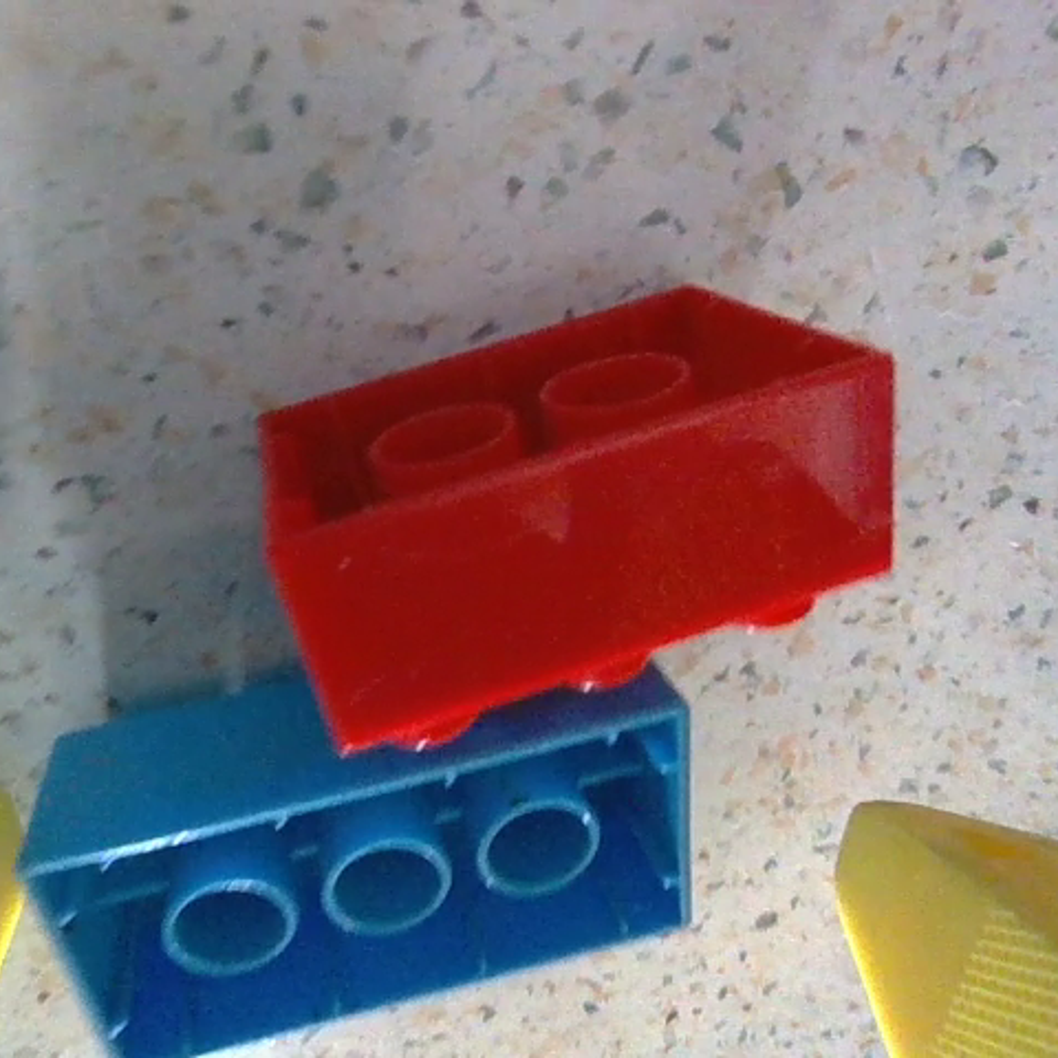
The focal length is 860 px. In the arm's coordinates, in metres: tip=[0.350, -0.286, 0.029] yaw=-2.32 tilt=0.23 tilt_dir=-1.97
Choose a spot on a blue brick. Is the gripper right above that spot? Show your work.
Blue brick: pixel (373, 882)
Spot straight below the gripper: (428, 842)
Offset right in the image ≈ -0.007 m
Offset up in the image ≈ -0.001 m
Image right, in the arm's axes = (cos(yaw), sin(yaw)) = (cos(-2.32), sin(-2.32)) = (-0.681, -0.732)
Image up, in the arm's axes = (-sin(yaw), cos(yaw)) = (0.732, -0.681)
Move = offset right × image right + offset up × image up = -0.007 × (-0.681, -0.732) + (-0.001) × (0.732, -0.681) = (0.004, 0.006) m
Target = tip + move = (0.350, -0.286) + (0.004, 0.006) = (0.354, -0.280) m
Distance to move = √(0.004² + 0.006²) = 0.007 m
Lined up (within 0.02 m)? 0.007 < 0.02, so yes
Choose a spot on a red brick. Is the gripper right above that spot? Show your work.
Red brick: pixel (594, 530)
Spot straight below the gripper: (428, 842)
Offset right in the image ≈ 0.008 m
Offset up in the image ≈ 0.043 m
Image right, in the arm's axes = (cos(yaw), sin(yaw)) = (cos(-2.32), sin(-2.32)) = (-0.681, -0.732)
Image up, in the arm's axes = (-sin(yaw), cos(yaw)) = (0.732, -0.681)
Move = offset right × image right + offset up × image up = 0.008 × (-0.681, -0.732) + 0.043 × (0.732, -0.681) = (0.026, -0.035) m
Target = tip + move = (0.350, -0.286) + (0.026, -0.035) = (0.376, -0.321) m
Distance to move = √(0.026² + (-0.035)²) = 0.044 m
Lined up (within 0.02 m)? 0.044 ≥ 0.02, so no
